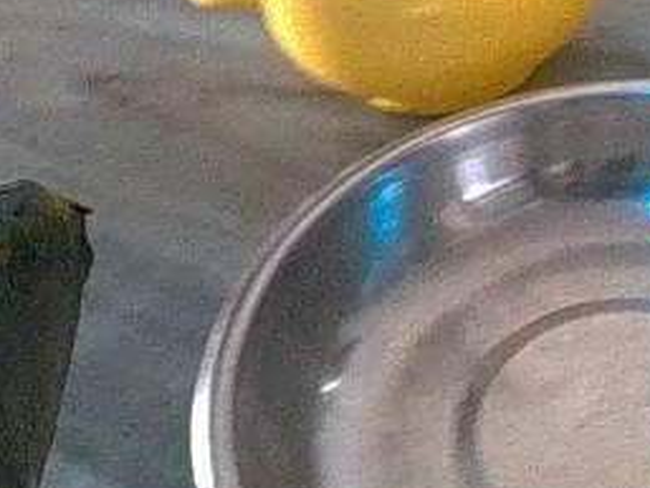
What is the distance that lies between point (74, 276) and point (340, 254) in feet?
0.43

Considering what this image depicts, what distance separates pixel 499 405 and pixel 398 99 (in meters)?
0.10

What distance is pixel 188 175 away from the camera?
30.5cm

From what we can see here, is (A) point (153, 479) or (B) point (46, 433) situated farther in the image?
(A) point (153, 479)

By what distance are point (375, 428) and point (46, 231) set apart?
0.13 m

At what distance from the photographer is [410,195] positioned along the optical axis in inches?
9.15

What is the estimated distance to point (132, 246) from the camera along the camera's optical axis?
284 millimetres

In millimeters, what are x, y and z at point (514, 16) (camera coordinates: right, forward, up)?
(48, 253, 57)

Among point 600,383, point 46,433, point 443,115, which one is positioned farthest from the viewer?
point 443,115

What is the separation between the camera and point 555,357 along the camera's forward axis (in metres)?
0.21

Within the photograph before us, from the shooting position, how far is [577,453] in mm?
194

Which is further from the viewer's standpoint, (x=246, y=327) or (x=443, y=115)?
(x=443, y=115)

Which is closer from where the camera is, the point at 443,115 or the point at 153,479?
the point at 153,479

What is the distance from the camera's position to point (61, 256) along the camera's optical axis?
9.4 cm

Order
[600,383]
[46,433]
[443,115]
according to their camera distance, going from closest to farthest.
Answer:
1. [46,433]
2. [600,383]
3. [443,115]

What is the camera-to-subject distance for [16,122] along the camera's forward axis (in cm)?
35.8

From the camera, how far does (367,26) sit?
0.25 m

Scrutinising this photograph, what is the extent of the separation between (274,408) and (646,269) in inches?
3.34

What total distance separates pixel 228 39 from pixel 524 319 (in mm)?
186

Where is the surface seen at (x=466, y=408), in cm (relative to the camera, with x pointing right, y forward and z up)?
(2.9, 20.8, -3.3)

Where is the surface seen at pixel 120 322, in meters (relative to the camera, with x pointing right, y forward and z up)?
(-0.051, 0.259, -0.019)

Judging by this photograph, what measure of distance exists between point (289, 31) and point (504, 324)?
4.08 inches

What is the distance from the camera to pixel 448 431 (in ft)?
0.67
